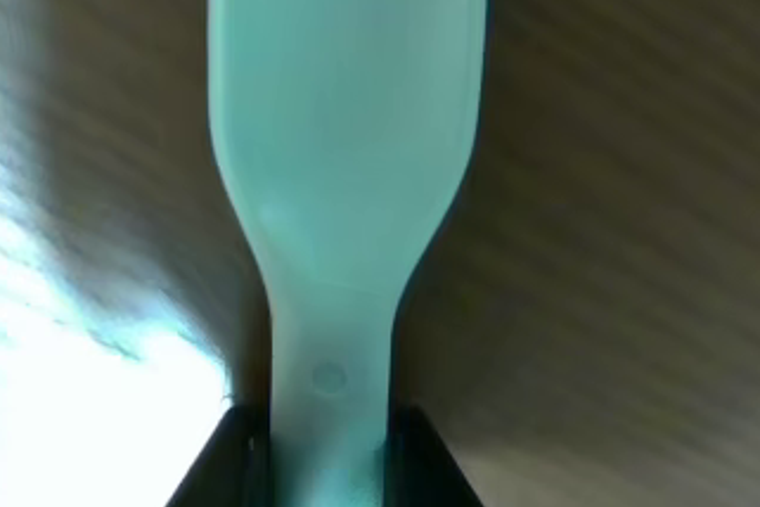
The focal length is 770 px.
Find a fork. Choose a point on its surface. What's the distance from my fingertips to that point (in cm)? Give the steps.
Where the fingertips would meet: pixel (308, 449), depth ~ 9.5 cm
Fork: pixel (344, 24), depth ~ 7.2 cm
Ahead = object depth - fingertip depth = 7.2 - 9.5 = -2.3 cm
Right of the fingertips ~ 0.4 cm
Down from the fingertips ~ -4.8 cm
Straight-line distance = sqrt(ahead**2 + right**2 + down**2) = sqrt((-2.3)**2 + 0.4**2 + (-4.8)**2) = 5.3 cm
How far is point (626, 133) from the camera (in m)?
0.081
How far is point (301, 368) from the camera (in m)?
0.085
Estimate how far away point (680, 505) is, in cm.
10.5
